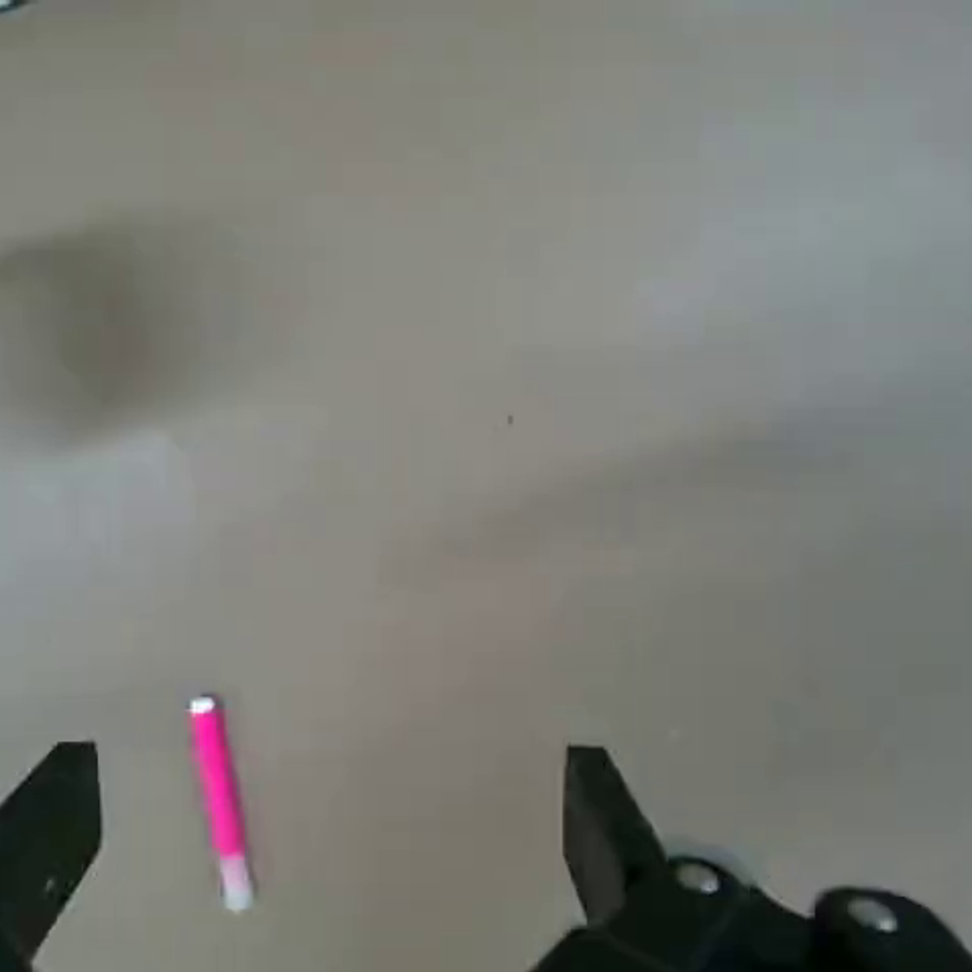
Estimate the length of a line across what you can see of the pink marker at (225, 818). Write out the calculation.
Actual size: about 13.9 cm
Opposite edges: (204, 695), (242, 912)
Size in pixels = sqrt((242 - 204)^2 + (912 - 695)^2) = 220 px
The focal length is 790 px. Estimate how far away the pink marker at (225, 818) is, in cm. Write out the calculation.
Distance = focal length * actual size / size in pixels = 790 * 13.9 / 220 = 49.9 cm
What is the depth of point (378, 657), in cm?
47.5
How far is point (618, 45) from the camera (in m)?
0.44
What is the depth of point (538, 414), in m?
0.46
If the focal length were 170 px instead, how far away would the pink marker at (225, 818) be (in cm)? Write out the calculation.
Distance = focal length * actual size / size in pixels = 170 * 13.9 / 220 = 10.7 cm
